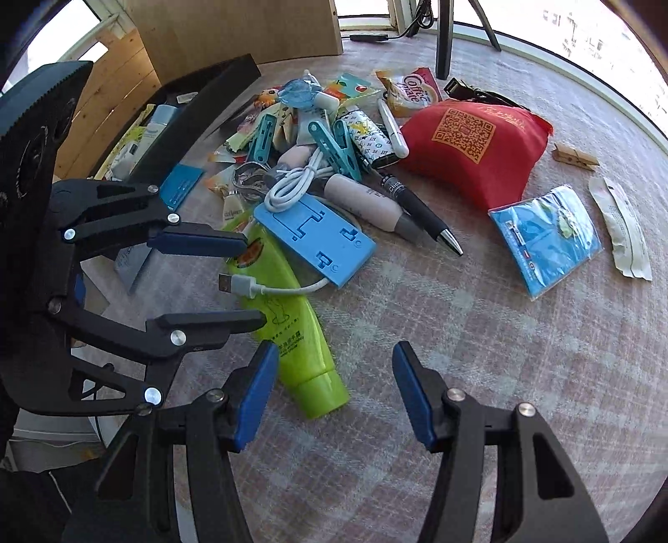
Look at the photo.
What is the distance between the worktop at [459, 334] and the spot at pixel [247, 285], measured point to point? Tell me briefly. Looks like 0.131 metres.
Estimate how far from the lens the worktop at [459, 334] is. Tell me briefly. About 0.135 metres.
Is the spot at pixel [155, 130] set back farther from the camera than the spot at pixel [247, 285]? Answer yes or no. yes
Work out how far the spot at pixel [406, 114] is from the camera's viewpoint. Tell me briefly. It's 0.197 metres away.
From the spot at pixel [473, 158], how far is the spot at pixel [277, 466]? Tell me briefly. Best guess: 0.233 metres.
